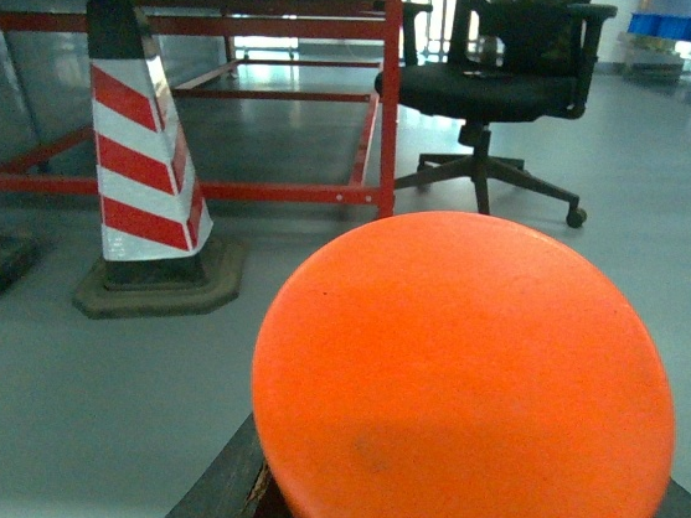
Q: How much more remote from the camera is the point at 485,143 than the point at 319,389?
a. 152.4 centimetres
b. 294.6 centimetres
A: a
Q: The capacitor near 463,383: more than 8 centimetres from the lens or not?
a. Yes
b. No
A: b
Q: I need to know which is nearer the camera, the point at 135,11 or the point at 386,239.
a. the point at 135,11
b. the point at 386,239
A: b
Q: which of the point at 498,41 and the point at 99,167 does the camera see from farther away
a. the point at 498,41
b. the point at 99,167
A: a
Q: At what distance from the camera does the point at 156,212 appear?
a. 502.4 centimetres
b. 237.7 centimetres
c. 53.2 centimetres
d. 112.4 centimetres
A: d
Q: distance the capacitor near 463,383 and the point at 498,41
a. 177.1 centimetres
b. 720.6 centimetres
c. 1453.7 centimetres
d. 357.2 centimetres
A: a
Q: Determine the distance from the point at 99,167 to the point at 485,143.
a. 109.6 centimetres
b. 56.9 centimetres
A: a
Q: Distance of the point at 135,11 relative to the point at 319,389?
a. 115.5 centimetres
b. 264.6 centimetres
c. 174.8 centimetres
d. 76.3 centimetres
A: a
